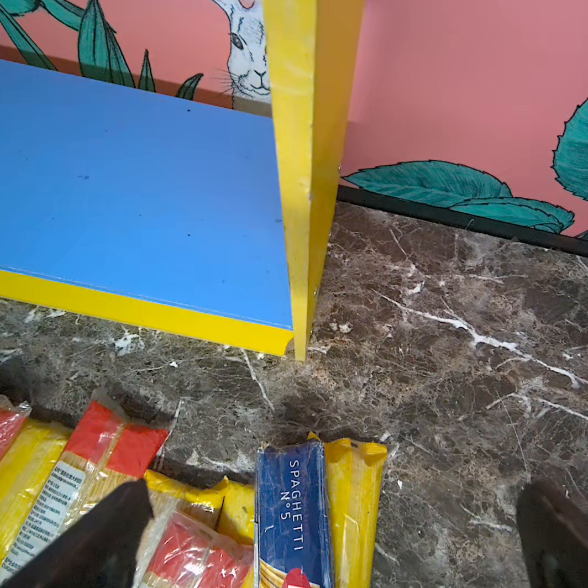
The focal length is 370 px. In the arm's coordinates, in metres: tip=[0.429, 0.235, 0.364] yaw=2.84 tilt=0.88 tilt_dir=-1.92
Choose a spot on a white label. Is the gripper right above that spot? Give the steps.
White label: at (39, 531)
Spot straight below the gripper: (315, 471)
Error right in the image ≈ -0.255 m
Error up in the image ≈ -0.050 m
Image right, in the arm's axes = (cos(yaw), sin(yaw)) = (cos(2.84), sin(2.84)) = (-0.955, 0.297)
Image up, in the arm's axes = (-sin(yaw), cos(yaw)) = (-0.297, -0.955)
Move = error right × image right + error up × image up = -0.255 × (-0.955, 0.297) + (-0.050) × (-0.297, -0.955) = (0.258, -0.028) m
New position = tip + move = (0.429, 0.235) + (0.258, -0.028) = (0.687, 0.207) m
Distance to move = √(0.258² + (-0.028)²) = 0.260 m
Lined up (within 0.02 m)? 0.260 ≥ 0.02, so no
